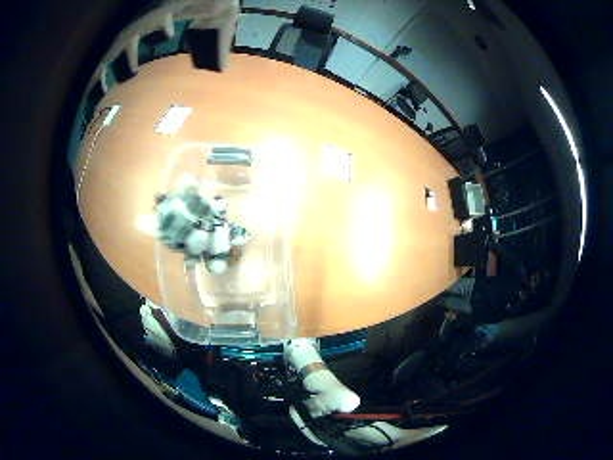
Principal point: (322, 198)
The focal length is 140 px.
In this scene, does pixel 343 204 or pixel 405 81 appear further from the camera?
pixel 405 81

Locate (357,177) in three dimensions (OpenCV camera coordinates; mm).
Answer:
(151, -85, 653)

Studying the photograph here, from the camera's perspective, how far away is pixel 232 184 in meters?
0.42

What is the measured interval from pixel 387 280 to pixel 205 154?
81.0 cm

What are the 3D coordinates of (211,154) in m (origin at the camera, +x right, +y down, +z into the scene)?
(-0.280, -0.101, 0.283)

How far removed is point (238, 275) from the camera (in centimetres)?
35.0

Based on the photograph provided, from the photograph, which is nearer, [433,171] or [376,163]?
[376,163]

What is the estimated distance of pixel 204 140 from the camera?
1.358 feet

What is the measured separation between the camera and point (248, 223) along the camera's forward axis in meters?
0.41

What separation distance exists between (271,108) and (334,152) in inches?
14.52

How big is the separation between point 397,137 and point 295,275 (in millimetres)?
1081

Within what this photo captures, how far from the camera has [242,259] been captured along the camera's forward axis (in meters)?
0.37

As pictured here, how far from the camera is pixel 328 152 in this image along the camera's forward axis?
2.057 ft

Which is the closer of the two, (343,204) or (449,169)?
(343,204)

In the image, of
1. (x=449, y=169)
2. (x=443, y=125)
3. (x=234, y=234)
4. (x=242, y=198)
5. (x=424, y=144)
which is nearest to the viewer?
(x=234, y=234)

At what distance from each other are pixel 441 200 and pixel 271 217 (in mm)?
1288

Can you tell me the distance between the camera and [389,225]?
2.137 feet

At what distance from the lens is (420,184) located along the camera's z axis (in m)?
0.89

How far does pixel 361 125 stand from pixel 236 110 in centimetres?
68.0

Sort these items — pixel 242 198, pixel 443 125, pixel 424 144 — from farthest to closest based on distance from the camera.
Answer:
pixel 443 125 → pixel 424 144 → pixel 242 198

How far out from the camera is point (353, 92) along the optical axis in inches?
35.76

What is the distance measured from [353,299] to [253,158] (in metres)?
0.59

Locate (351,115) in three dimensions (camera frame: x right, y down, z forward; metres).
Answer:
(0.161, -0.485, 0.791)
